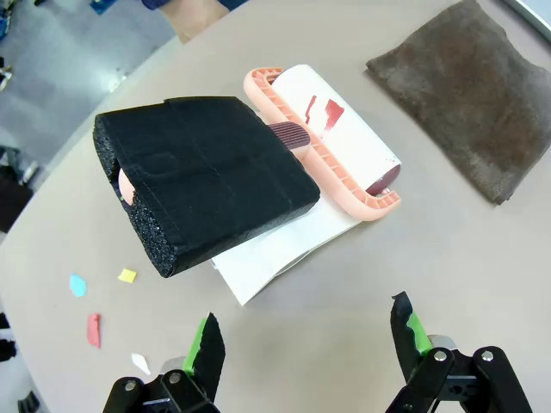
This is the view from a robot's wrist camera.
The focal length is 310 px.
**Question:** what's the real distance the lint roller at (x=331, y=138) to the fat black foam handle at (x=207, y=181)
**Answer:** ~0.097 metres

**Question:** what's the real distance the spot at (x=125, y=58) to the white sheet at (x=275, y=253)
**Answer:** ~1.567 metres

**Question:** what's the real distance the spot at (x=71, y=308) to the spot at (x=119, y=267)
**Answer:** ~0.087 metres

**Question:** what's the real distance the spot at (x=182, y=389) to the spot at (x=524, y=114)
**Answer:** ~0.319 metres

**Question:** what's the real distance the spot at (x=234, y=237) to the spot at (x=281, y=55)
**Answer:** ~0.222 metres

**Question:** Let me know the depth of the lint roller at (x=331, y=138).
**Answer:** ~0.192 metres

